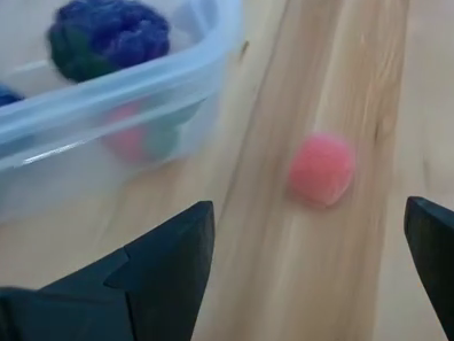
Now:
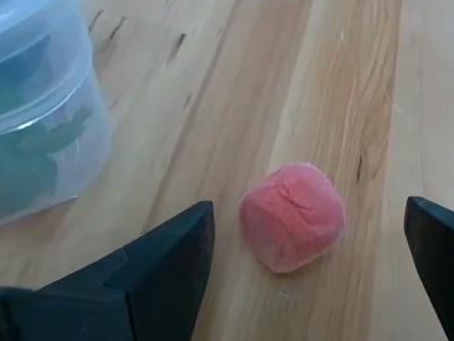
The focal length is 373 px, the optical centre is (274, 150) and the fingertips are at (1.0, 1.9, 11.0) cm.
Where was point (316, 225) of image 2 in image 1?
[341, 177]
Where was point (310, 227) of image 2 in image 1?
[336, 178]
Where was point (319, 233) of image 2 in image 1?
[342, 182]
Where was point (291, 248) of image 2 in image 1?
[323, 192]
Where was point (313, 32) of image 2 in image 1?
[341, 36]
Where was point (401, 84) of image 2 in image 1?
[408, 72]
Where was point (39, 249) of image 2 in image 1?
[168, 189]
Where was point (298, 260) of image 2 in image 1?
[328, 199]
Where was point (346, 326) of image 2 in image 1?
[366, 239]
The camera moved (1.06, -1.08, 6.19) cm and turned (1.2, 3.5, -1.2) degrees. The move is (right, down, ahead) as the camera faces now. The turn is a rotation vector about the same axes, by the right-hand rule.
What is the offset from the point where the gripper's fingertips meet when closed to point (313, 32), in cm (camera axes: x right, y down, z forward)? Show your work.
In image 1: (341, 36)
Lens distortion: small, but the shift is too small to rely on once the turn is undone
Estimated depth ≈ 17.1 cm
Right of the camera = (x − centre x) × depth / focal length = (313 − 274) × 17.1 / 373 = 1.8 cm
Down from the camera = (y − centre y) × depth / focal length = (32 − 150) × 17.1 / 373 = -5.4 cm
From the fingertips = (right, down, depth) − fingertips = (1.8, -5.4, 17.1) − (1.0, 1.9, 11.0) = (0.8, -7.3, 6.1) cm
If I closed now, would that point be between the fingertips? no
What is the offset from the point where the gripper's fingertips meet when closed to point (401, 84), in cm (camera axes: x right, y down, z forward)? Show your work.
In image 1: (408, 72)
Lens distortion: small
With the camera's turn undone = (408, 72) rotated by (-1.2, -3.5, 1.2) degrees = (384, 84)
Shift in x = 384 − 401 = -17 px
Pixels from centre = 384 − 274 = 110 px
Depth = (focal length × move right − pixels from centre × move ahead) / shift = (373 × 1.06 − 110 × 6.19) / (-17) = (395.38 − 680.9) / (-17) = -285.52 / (-17) = 16.8 cm
Right of the camera = (x − centre x) × depth / focal length = (401 − 274) × 16.8 / 373 = 5.7 cm
Down from the camera = (y − centre y) × depth / focal length = (84 − 150) × 16.8 / 373 = -3.0 cm
From the fingertips = (right, down, depth) − fingertips = (5.7, -3.0, 16.8) − (1.0, 1.9, 11.0) = (4.7, -4.9, 5.8) cm
If I closed now, would that point be between the fingertips? no
